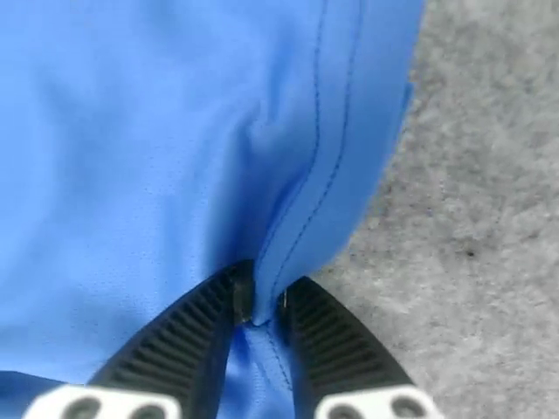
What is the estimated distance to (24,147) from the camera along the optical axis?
0.341ft

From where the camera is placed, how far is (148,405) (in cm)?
6.8

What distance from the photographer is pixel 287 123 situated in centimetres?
10.0

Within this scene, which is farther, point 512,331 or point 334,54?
point 512,331

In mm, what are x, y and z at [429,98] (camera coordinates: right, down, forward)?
(35, -28, 98)

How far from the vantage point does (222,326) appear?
101 mm

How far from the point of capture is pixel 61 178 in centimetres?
10.8

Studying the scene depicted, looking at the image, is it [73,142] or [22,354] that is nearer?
[73,142]

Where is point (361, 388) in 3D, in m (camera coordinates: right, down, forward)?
(0.015, 0.036, 0.079)

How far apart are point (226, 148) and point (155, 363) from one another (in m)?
0.054

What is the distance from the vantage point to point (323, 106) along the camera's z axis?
9.6 centimetres

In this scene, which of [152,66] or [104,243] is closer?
[152,66]

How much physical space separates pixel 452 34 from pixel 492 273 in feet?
0.229

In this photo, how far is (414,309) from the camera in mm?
126

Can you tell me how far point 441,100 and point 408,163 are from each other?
0.69 inches

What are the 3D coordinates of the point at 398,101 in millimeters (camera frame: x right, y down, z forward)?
(27, -26, 96)

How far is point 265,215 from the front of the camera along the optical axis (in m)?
0.115

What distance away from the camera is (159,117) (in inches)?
4.00

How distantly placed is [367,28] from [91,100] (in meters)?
0.069

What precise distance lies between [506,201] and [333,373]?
67mm
